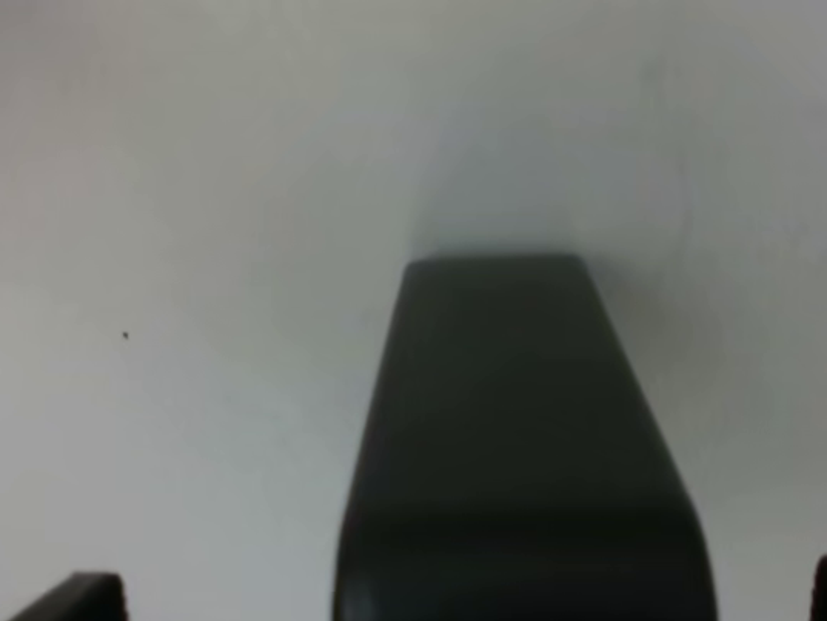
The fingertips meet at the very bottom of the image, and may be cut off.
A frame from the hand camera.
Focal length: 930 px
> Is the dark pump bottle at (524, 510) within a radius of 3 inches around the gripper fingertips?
Yes
